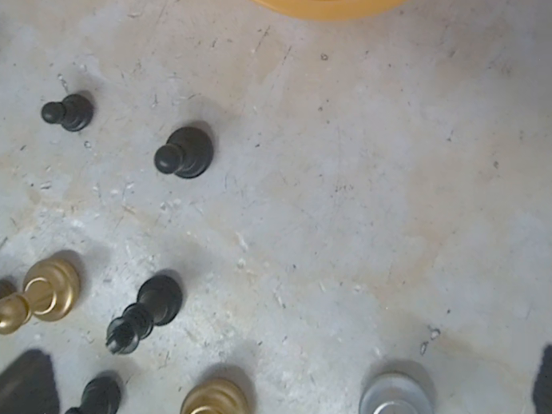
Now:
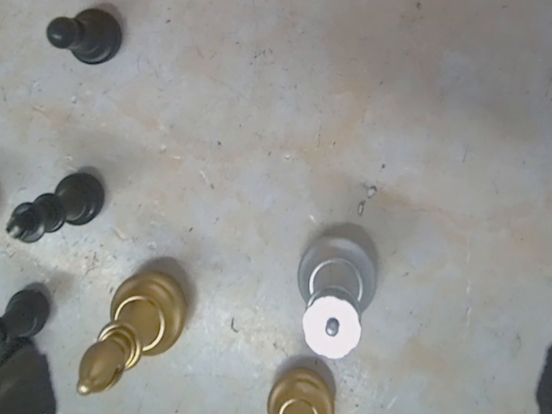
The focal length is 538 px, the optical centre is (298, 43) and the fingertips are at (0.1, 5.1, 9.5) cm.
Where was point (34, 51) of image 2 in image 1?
[131, 155]
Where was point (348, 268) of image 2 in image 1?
[410, 412]
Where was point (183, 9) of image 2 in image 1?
[272, 137]
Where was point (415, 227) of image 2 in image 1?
[474, 374]
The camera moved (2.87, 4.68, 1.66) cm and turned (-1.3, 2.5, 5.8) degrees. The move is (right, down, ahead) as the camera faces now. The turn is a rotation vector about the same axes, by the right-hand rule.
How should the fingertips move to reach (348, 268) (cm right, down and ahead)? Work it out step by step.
Same point in image 1: (410, 412)
Lens distortion: small, but non-square pixels can throw off triangulation
Estimated depth ≈ 19.6 cm
Right of the camera ≈ 1.8 cm
Down from the camera ≈ 7.6 cm
From the fingertips = (right, down, depth) - fingertips = (1.8, 7.6, 19.6) - (0.1, 5.1, 9.5) = (1.7, 2.5, 10.1) cm
Between the fingers? no
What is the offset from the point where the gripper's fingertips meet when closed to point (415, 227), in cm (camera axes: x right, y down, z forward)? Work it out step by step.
Same point in image 1: (474, 374)
Lens distortion: small, but non-square pixels can throw off triangulation
Estimated depth ≈ 20.7 cm
Right of the camera ≈ 4.5 cm
Down from the camera ≈ 6.6 cm
From the fingertips = (right, down, depth) - fingertips = (4.5, 6.6, 20.7) - (0.1, 5.1, 9.5) = (4.4, 1.5, 11.2) cm
Between the fingers? no
